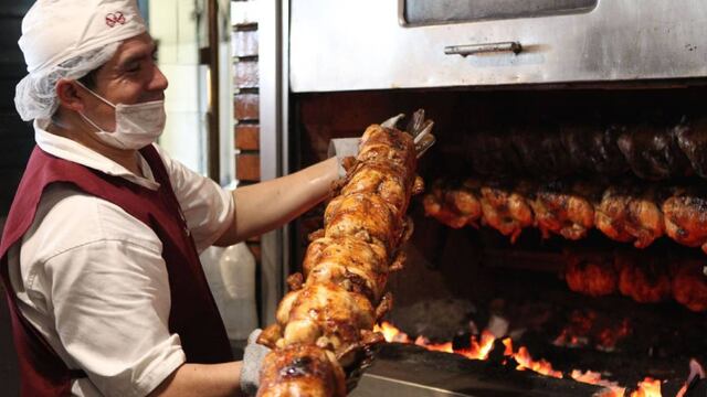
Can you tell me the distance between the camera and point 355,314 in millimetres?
1426

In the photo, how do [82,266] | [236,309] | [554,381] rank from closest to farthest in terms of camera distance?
[82,266]
[554,381]
[236,309]

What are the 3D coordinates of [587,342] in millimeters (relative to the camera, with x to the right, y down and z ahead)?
(806, 497, 2920)

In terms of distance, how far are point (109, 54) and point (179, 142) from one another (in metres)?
1.61

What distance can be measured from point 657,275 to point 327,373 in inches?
71.5

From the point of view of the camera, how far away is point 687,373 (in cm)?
263

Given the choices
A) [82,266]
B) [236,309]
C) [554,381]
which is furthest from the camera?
[236,309]

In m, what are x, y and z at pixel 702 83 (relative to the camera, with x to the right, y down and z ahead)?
(0.82, -0.27, 1.99)

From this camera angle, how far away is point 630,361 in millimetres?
2771

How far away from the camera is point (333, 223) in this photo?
1.77 m

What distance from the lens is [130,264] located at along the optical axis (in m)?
1.86

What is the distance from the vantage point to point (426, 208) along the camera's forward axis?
2.79 metres

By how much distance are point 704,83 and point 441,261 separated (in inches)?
50.4

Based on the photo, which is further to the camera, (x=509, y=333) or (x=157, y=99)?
(x=509, y=333)

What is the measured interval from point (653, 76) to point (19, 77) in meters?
2.46

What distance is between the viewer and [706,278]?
2654mm

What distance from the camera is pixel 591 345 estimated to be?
2902 mm

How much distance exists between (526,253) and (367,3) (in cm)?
111

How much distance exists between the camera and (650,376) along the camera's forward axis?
8.61 ft

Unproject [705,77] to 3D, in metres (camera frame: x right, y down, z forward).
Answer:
(0.81, -0.28, 1.96)

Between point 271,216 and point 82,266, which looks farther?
point 271,216

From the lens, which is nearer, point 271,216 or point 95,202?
point 95,202

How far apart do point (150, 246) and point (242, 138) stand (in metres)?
0.99
